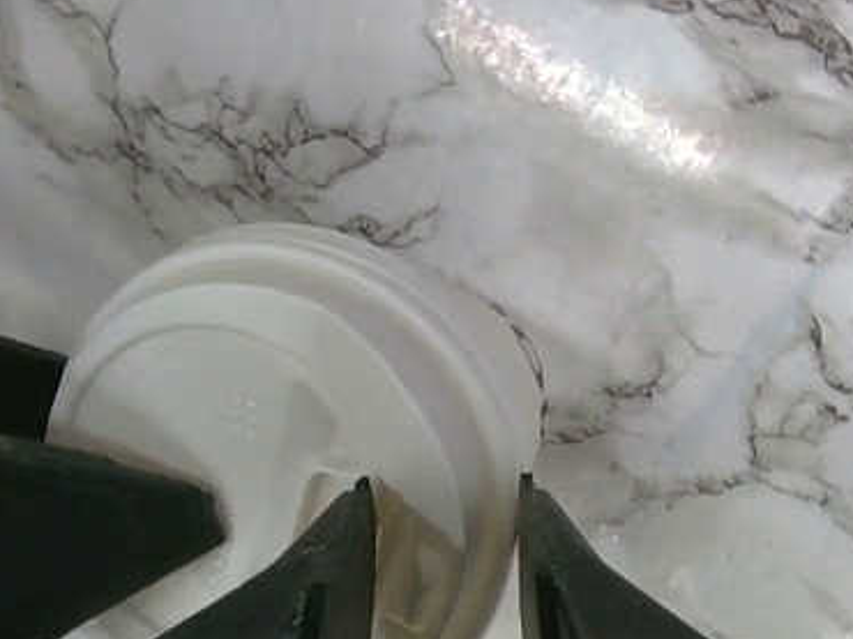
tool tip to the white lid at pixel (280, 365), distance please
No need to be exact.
approx 36 millimeters

